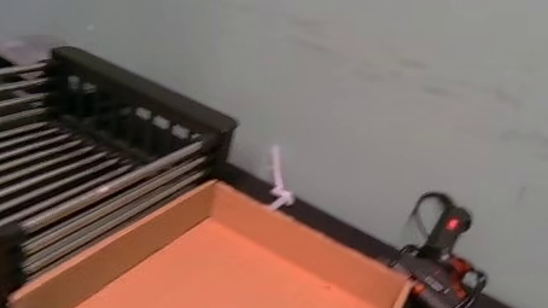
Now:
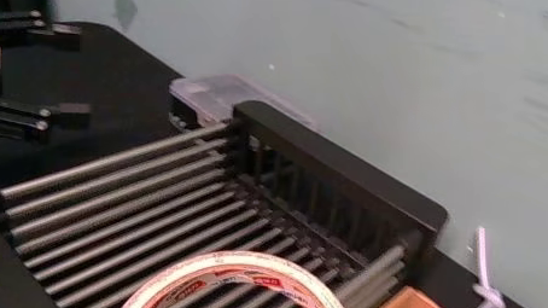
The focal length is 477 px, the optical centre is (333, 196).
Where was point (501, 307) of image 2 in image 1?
[290, 201]
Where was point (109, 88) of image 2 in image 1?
out of view
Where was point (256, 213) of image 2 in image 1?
[78, 143]
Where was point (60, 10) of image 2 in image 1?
out of view
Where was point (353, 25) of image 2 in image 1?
out of view
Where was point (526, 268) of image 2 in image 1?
[309, 172]
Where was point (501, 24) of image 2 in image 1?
out of view
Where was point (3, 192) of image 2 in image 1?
out of view
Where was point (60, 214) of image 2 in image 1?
out of view
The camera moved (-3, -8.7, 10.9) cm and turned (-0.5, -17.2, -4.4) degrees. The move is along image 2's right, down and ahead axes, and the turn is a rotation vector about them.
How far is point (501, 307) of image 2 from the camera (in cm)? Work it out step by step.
Match in image 1: (290, 201)
Lens distortion: small
With the camera's turn undone = (290, 201) rotated by (0.5, 17.2, 4.4) degrees = (435, 199)
Disparity in y = 199 − 307 = -108 px
Pixels from centre = 199 − 196 = 3 px
Depth = (focal length × move down − pixels from centre × move ahead) / disparity = (477 × (-8.7) − 3 × 10.9) / (-108) = (-4149.9 − 32.7) / (-108) = -4182.6 / (-108) = 38.7 cm
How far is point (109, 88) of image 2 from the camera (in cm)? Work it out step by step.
Match in image 1: out of view, so can't triangulate
Estimated depth ≈ 60.1 cm
